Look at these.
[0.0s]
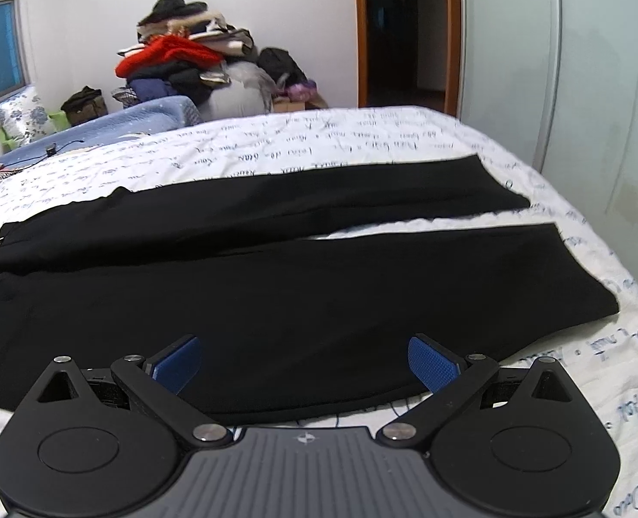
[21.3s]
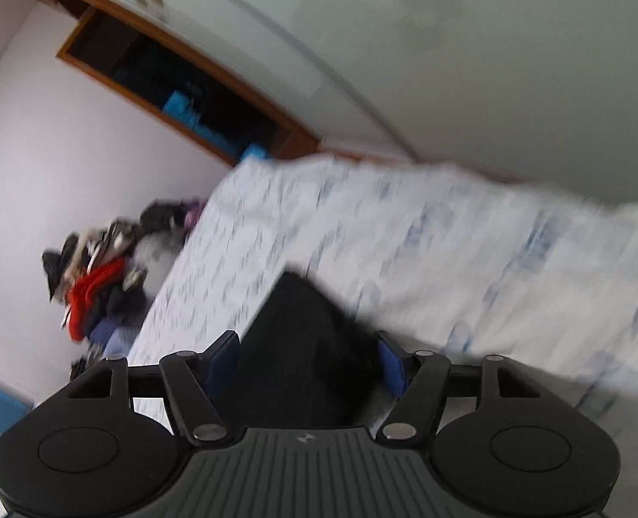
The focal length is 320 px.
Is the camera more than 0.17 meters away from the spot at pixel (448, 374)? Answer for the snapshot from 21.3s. no
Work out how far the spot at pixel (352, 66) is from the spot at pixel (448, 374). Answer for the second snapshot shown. My estimate is 0.695 meters.
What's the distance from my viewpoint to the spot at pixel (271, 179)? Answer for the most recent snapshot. 0.392 meters, roughly.
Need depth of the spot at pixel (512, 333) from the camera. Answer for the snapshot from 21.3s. Estimated at 0.101 meters.
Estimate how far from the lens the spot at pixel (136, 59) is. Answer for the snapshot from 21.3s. The spot at pixel (136, 59) sits about 2.233 meters away.
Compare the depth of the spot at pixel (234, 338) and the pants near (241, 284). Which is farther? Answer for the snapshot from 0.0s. The pants near (241, 284) is the farther one.
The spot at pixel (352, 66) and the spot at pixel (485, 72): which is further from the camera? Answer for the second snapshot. It would be the spot at pixel (352, 66).
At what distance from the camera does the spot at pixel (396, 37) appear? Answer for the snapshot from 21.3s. The camera is 0.415 meters from the spot at pixel (396, 37).
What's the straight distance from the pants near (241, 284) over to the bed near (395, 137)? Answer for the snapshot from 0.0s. 0.406 meters
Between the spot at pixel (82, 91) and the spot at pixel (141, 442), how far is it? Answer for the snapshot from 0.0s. ~3.434 meters
